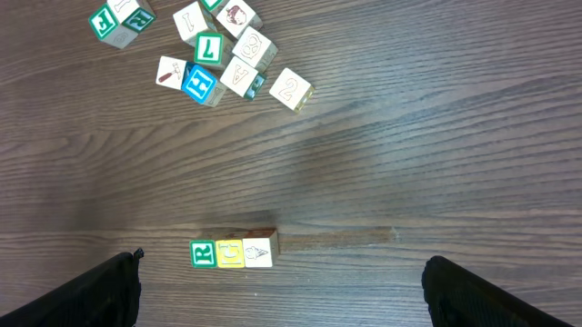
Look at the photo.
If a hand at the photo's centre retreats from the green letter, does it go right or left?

Right.

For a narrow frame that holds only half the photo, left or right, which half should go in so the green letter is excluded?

Right.

